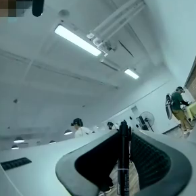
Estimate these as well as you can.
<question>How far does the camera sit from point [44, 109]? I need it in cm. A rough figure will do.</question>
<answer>467 cm</answer>
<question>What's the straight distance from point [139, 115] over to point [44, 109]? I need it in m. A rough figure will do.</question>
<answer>4.49 m</answer>
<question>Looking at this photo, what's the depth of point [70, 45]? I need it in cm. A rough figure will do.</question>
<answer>247 cm</answer>
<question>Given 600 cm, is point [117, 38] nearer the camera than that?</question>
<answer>Yes</answer>
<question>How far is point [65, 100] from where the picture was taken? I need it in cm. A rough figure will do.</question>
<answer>488 cm</answer>
